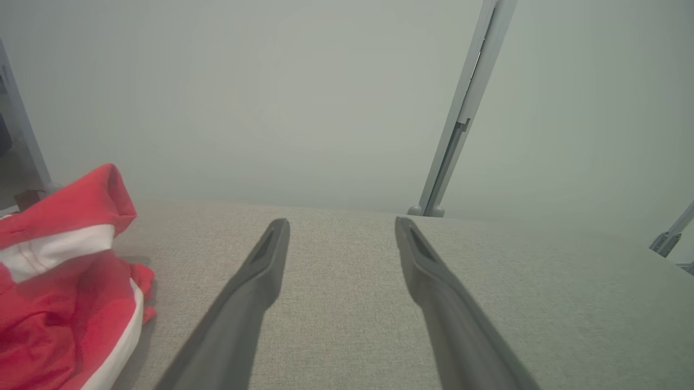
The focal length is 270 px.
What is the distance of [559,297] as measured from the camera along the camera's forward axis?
1.106 feet

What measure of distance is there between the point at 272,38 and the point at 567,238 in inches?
27.99

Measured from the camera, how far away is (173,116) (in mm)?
586

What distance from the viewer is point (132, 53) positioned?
0.513 m

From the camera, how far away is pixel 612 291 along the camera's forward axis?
0.368 metres

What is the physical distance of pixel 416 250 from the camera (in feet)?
0.285

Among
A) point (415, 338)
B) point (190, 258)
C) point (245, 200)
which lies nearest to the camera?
point (415, 338)

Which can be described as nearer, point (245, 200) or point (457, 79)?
point (457, 79)

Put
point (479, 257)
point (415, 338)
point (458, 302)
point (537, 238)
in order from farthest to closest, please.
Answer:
point (537, 238)
point (479, 257)
point (415, 338)
point (458, 302)

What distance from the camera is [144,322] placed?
217 millimetres

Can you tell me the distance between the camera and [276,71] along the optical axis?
0.571 meters

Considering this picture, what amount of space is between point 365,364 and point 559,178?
888mm

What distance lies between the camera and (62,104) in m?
0.537

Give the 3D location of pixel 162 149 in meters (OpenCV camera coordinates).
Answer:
(-0.437, -0.137, 0.617)

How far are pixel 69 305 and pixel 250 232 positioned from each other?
20.7cm

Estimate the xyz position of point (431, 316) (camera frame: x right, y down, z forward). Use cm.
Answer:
(2.3, 3.0, 7.2)

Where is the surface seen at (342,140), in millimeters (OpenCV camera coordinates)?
(-14, -168, 668)

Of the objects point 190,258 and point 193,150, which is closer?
point 190,258

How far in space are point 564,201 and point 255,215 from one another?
954 millimetres

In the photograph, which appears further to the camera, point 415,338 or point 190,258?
point 190,258

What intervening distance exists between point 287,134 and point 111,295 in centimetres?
50.5

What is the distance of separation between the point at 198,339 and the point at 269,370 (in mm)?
182

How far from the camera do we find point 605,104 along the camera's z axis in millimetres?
694
